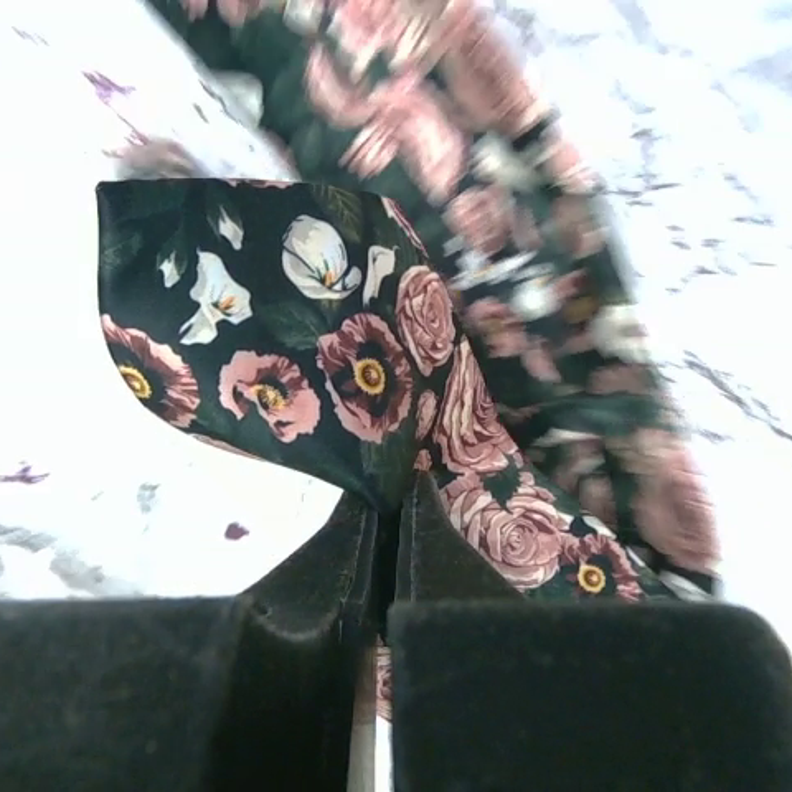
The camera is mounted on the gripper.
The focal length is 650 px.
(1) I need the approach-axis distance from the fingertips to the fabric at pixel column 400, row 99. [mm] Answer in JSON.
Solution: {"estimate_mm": 108}
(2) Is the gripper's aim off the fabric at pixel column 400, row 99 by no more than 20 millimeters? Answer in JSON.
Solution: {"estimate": false}
